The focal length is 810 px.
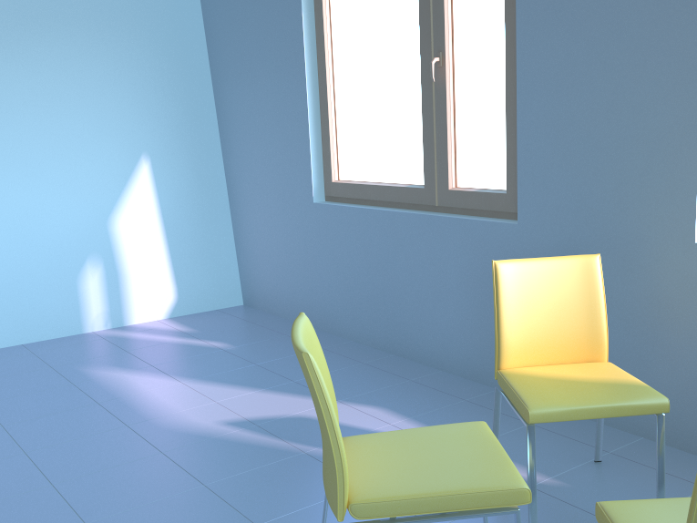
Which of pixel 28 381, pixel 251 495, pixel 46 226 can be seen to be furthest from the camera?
pixel 46 226

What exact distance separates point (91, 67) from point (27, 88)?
1.27 feet

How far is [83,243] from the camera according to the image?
466 centimetres

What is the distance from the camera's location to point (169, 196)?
4.96 m

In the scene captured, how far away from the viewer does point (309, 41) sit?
4.24 metres

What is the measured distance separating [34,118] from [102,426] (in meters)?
2.10

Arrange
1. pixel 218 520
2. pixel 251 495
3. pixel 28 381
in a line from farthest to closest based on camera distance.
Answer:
1. pixel 28 381
2. pixel 251 495
3. pixel 218 520

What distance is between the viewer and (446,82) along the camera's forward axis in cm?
347

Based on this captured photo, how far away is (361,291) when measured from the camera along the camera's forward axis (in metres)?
4.11

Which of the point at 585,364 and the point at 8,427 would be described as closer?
the point at 585,364

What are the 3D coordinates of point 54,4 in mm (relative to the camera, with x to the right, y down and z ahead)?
(-1648, -1440, 4596)

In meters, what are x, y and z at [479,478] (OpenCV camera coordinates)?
(0.28, 0.47, 1.72)

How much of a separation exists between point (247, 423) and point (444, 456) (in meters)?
1.45

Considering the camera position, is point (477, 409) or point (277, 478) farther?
point (477, 409)

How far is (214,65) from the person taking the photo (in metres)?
5.07

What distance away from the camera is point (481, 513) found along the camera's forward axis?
1.68 meters

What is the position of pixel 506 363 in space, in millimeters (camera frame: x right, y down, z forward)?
(488, 314, 2484)

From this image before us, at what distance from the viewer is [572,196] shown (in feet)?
9.61

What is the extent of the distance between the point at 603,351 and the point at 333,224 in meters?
2.00

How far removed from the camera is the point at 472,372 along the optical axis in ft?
11.5

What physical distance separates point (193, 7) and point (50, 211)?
1.56 meters

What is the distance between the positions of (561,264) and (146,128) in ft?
10.3
